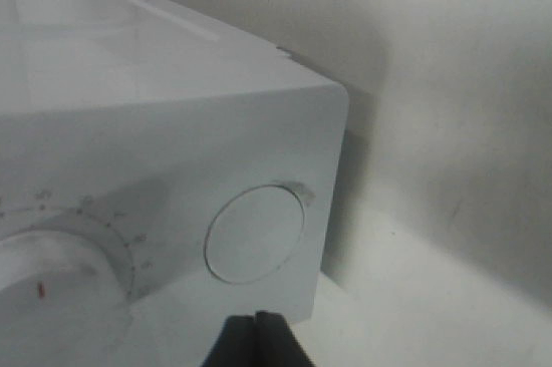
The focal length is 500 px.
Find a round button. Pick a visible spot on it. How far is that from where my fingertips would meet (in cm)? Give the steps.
Where the fingertips would meet: pixel (252, 351), depth ≈ 12.0 cm
Round button: pixel (255, 231), depth ≈ 14.9 cm
Ahead = object depth − fingertip depth = 14.9 − 12.0 = 2.9 cm
Right of the fingertips ≈ 0.1 cm
Down from the fingertips ≈ -2.8 cm
Straight-line distance = √(ahead² + right² + down²) = √(2.9² + 0.1² + (-2.8)²) = 4.0 cm
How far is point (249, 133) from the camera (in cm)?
13.1
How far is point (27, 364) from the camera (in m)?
0.116
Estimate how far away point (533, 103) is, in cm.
11.3
